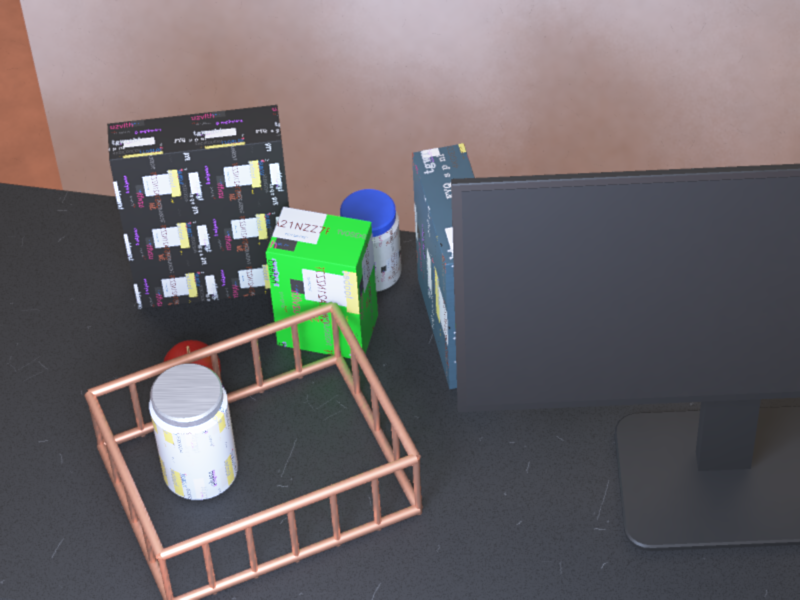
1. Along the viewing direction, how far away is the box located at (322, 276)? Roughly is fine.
Approximately 8 feet.
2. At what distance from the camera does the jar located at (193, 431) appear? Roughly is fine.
Approximately 8 feet.
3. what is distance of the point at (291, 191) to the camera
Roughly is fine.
Approximately 10 feet.
